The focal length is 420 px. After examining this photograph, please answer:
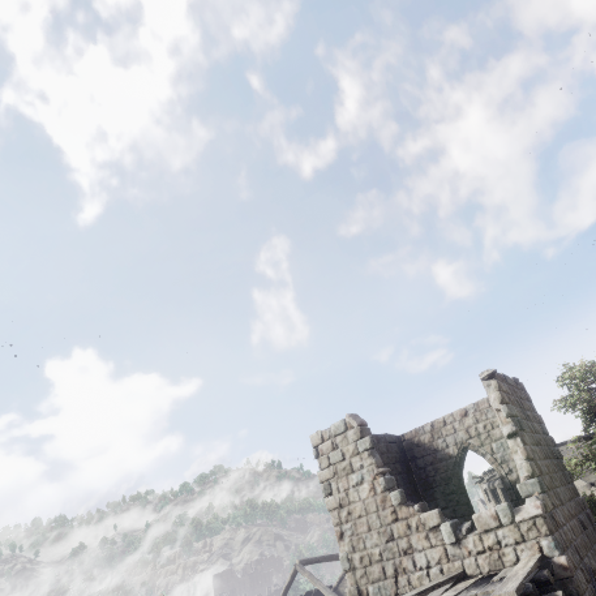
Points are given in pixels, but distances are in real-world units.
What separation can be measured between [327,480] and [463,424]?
642 cm

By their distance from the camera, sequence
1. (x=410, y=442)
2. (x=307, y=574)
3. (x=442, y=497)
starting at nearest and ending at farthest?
(x=442, y=497) < (x=410, y=442) < (x=307, y=574)

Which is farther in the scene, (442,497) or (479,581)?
(442,497)

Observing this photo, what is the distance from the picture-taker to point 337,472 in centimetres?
1281

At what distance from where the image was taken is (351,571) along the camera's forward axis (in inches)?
454

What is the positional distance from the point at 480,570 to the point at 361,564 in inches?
136

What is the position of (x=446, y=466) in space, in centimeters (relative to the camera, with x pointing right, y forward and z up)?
(606, 1580, -695)

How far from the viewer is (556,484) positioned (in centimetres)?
1113

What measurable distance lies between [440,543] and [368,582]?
2544 millimetres

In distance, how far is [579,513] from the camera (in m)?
11.5

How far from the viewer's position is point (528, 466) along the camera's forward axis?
9966 millimetres

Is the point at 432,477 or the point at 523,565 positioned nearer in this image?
the point at 523,565

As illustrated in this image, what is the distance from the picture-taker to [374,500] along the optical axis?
11.7m

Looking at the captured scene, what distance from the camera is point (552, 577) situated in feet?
25.4

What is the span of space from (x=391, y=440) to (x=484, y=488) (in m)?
18.2

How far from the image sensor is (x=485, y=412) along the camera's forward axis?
1538 centimetres

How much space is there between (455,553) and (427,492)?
6.53 metres

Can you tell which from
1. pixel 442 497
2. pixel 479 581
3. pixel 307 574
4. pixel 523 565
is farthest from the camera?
pixel 307 574

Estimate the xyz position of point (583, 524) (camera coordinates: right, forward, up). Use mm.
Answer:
(8374, 10924, -6752)

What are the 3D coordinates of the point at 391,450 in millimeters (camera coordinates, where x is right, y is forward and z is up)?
(3943, 16382, -6437)

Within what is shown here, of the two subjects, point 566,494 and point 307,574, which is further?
point 307,574

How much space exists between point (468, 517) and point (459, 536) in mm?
5831

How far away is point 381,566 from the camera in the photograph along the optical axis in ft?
36.0
